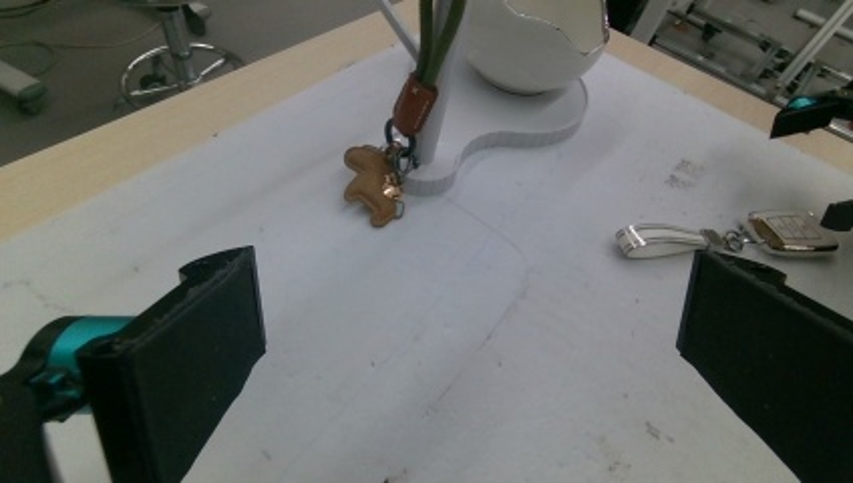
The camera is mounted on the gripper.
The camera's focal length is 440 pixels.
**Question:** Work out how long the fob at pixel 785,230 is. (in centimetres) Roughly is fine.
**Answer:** 7 cm

